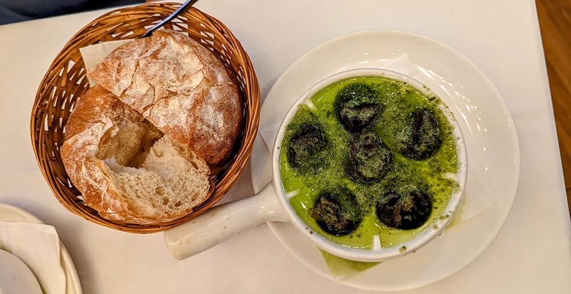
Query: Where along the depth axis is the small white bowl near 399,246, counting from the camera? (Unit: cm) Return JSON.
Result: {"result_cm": 31.1}
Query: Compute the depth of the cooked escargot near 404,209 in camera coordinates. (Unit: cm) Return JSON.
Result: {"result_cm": 31.4}
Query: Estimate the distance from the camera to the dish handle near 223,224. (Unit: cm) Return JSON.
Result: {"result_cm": 33.5}
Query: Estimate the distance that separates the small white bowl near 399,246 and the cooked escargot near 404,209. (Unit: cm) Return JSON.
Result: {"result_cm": 2.7}
